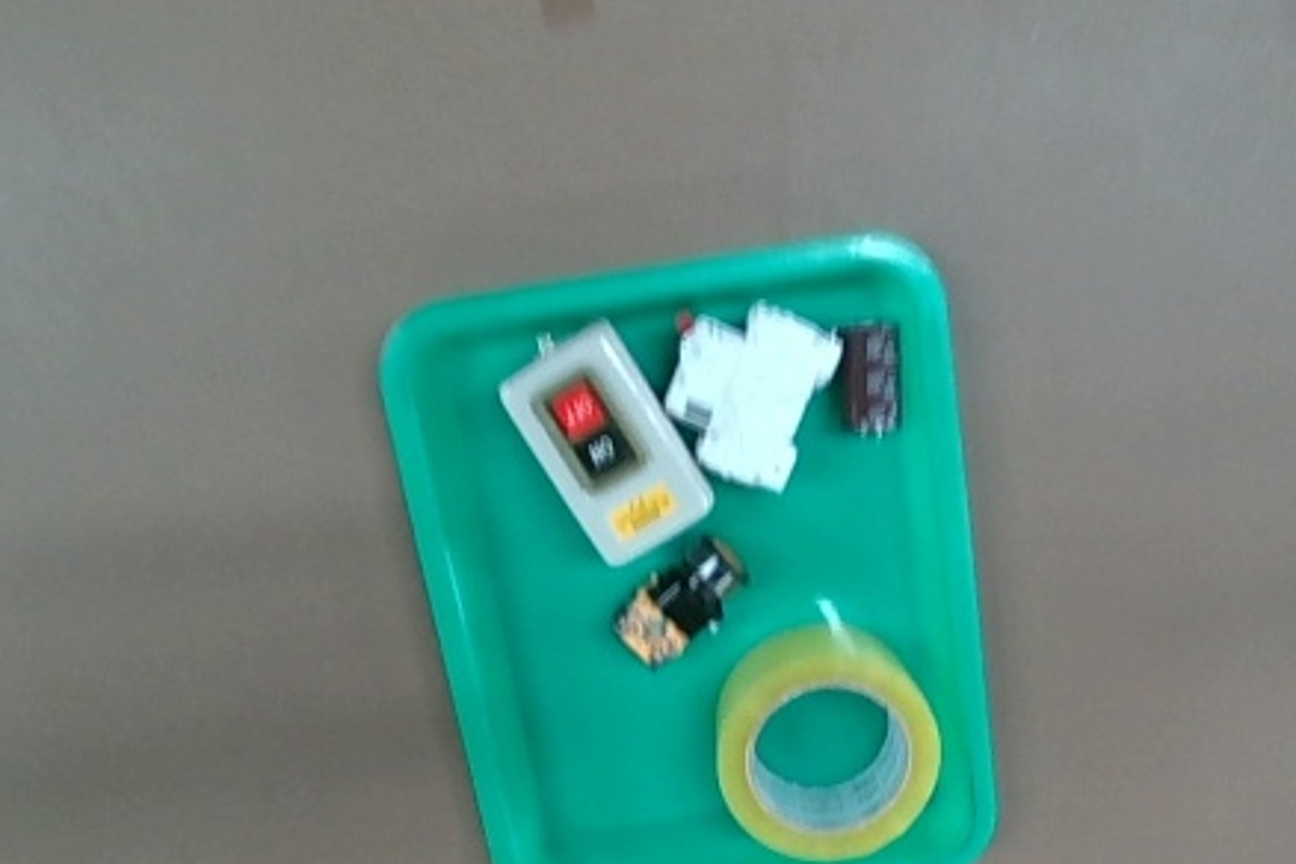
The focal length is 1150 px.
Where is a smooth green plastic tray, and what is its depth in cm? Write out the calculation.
Location: (613, 838)
Endpoints: (440, 629), (972, 546)
Span in the image = sqrt((972 - 440)^2 + (629 - 546)^2) = 538 px
Actual span ≈ 26.4 cm
Distance from the camera = focal length * actual span / span in the image = 1150 * 26.4 / 538 = 56.4 cm
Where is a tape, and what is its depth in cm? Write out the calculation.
Location: (862, 812)
Endpoints: (828, 625), (828, 859)
Span in the image = 859 - 625 = 234 px
Actual span ≈ 11.8 cm
Distance from the camera = focal length * actual span / span in the image = 1150 * 11.8 / 234 = 58.0 cm
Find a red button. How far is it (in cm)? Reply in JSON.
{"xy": [575, 409], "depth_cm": 50.6}
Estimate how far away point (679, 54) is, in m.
0.514
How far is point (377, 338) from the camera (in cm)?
54.1
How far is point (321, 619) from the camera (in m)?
0.578
